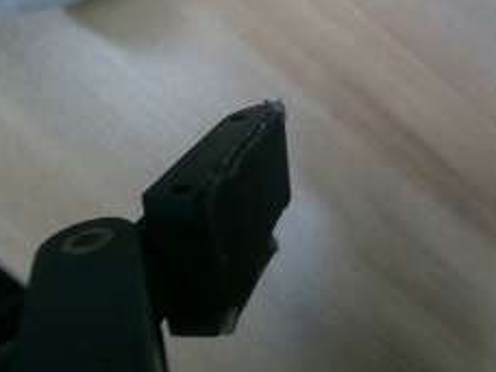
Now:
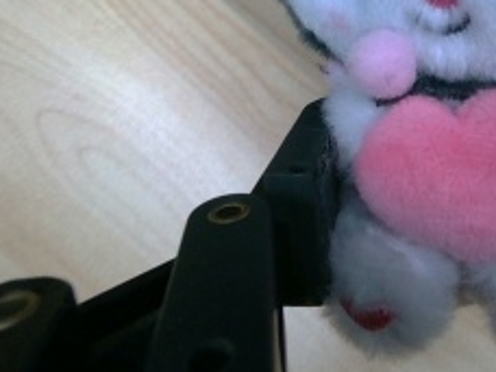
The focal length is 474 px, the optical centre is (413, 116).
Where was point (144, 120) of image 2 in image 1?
out of view
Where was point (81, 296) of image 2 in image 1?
out of view
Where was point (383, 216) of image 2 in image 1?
out of view
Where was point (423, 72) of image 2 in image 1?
out of view
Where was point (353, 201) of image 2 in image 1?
out of view
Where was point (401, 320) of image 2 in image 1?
out of view
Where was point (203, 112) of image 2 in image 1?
out of view
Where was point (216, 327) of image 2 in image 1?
on the gripper
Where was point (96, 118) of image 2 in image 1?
out of view
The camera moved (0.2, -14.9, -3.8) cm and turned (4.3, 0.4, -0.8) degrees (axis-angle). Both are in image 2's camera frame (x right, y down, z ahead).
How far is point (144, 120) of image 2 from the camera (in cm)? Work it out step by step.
Match in image 1: out of view, so can't triangulate
Estimated depth ≈ 17.9 cm
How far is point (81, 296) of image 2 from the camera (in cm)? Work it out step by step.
Match in image 1: out of view, so can't triangulate
Estimated depth ≈ 17.4 cm
